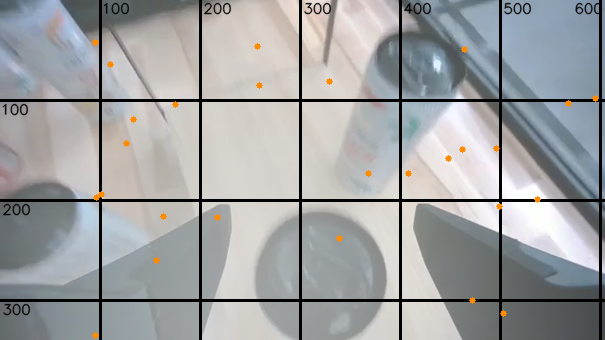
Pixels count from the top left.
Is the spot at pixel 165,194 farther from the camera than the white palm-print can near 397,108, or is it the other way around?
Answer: the spot at pixel 165,194
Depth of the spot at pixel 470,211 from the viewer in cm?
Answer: 35.0 cm
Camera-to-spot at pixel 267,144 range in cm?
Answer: 32.6 cm
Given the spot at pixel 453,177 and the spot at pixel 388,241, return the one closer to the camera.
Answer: the spot at pixel 388,241
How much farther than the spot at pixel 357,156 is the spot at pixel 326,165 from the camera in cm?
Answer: 7.5 cm
